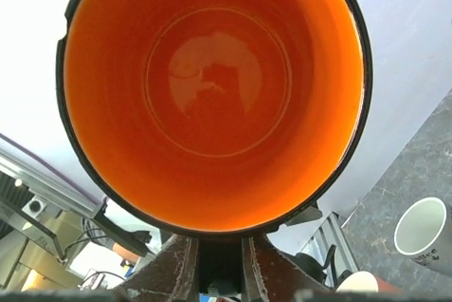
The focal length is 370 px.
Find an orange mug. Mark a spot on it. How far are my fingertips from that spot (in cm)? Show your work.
Where the fingertips would meet: at (223, 219), depth ≈ 14.9 cm
Orange mug: at (214, 71), depth ≈ 15.8 cm
Forward = object depth - fingertip depth = 15.8 - 14.9 = 0.9 cm
Right of the fingertips ≈ -0.4 cm
Down from the fingertips ≈ -6.2 cm
Straight-line distance = √(forward² + right² + down²) = √(0.9² + (-0.4)² + (-6.2)²) = 6.3 cm
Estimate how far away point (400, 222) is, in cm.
41.6
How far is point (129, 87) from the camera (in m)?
0.14
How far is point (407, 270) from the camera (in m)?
0.50
